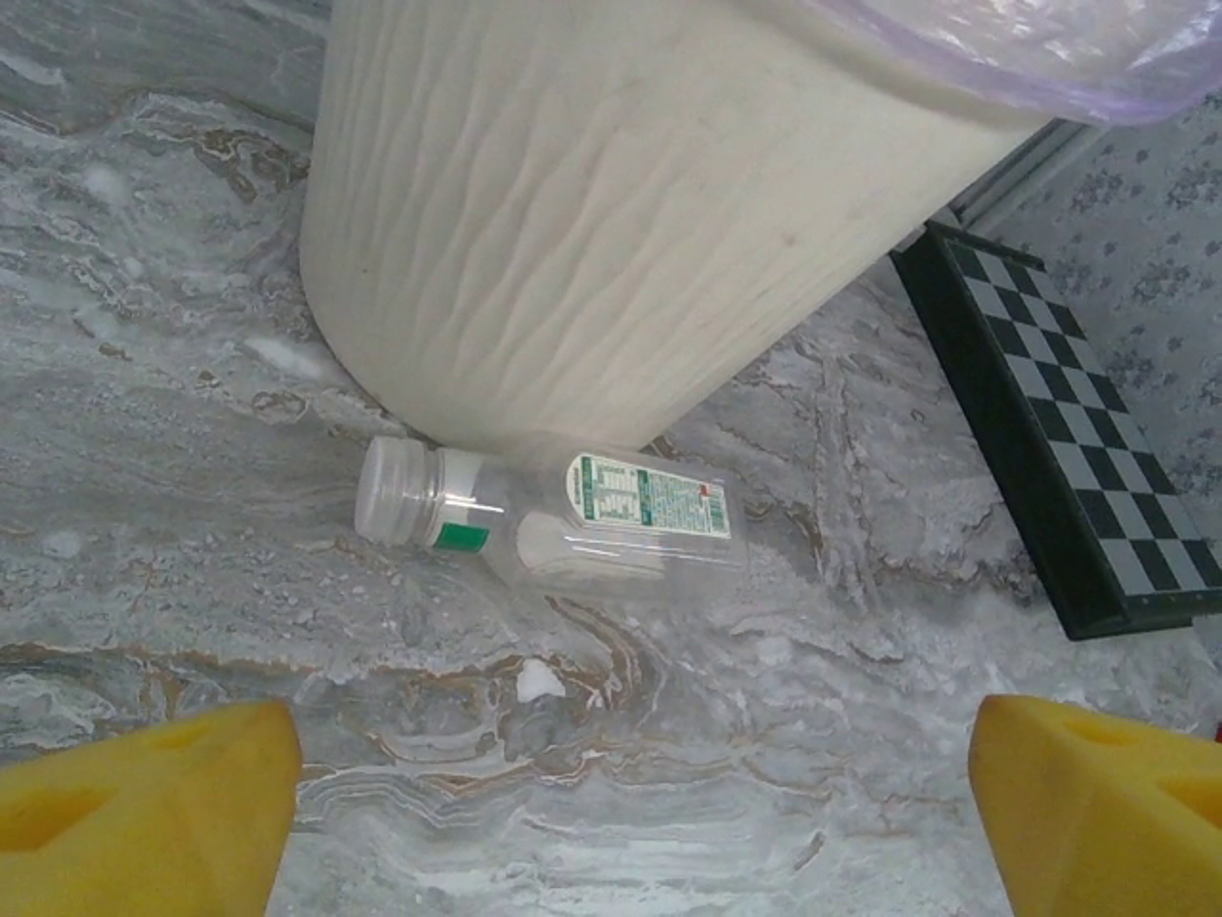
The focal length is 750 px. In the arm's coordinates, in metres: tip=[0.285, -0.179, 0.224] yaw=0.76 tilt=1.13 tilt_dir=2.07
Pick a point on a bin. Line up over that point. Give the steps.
Bin: pixel (611, 249)
Where the gripper would land: (320, 889)
Offset right in the image: about 0.021 m
Offset up in the image: about 0.160 m
Image right, in the arm's axes = (cos(yaw), sin(yaw)) = (cos(0.76), sin(0.76)) = (0.725, 0.689)
Image up, in the arm's axes = (-sin(yaw), cos(yaw)) = (-0.689, 0.725)
Move = offset right * image right + offset up * image up = 0.021 * (0.725, 0.689) + 0.160 * (-0.689, 0.725) = (-0.095, 0.130) m
Target = tip + move = (0.285, -0.179) + (-0.095, 0.130) = (0.190, -0.049) m
Distance to move = sqrt((-0.095)^2 + 0.130^2) = 0.161 m
Already lined up (within 0.02 m)? 0.161 >= 0.02, so no
